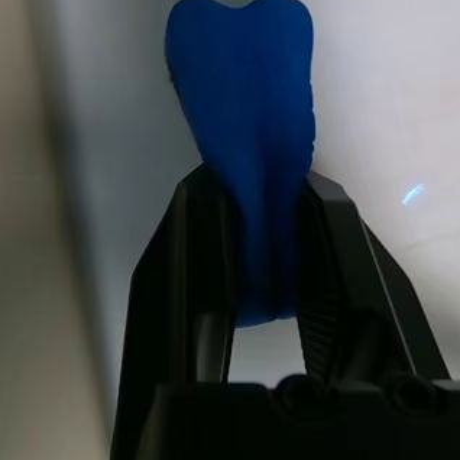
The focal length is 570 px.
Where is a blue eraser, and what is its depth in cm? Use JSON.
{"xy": [240, 62], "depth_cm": 12.2}
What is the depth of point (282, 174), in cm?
11.9
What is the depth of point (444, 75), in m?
0.143
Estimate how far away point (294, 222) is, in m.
0.116
